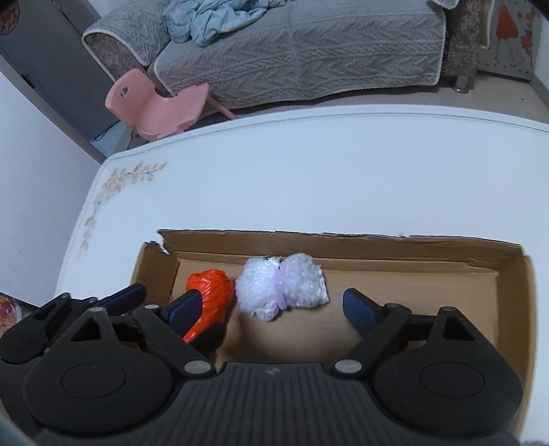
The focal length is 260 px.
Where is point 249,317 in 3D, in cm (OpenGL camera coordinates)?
(-2.2, -6.4, -19.0)

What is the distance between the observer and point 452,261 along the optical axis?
15.4cm

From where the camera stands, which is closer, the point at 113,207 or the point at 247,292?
the point at 247,292

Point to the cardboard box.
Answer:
(515,274)

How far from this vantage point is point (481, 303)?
14.3 centimetres

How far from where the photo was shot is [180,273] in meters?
0.22

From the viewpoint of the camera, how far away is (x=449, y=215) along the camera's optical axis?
0.18 m

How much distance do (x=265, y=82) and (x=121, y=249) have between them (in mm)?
725

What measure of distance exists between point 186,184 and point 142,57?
913 millimetres

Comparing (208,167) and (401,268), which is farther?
(208,167)

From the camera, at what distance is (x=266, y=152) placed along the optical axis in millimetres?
258

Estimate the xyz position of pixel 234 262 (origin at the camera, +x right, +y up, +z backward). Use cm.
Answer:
(-3.5, -2.2, -20.1)

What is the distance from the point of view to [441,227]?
175mm

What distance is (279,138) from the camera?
0.26 m

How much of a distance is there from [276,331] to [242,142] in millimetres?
204

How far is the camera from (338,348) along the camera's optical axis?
0.532ft

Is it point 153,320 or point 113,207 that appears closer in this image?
point 153,320

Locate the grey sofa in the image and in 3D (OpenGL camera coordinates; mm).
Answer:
[309, 58], at (100, 552, -654)

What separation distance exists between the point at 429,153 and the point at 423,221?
7.4 centimetres

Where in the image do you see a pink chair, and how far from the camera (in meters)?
(154, 110), 0.801 meters
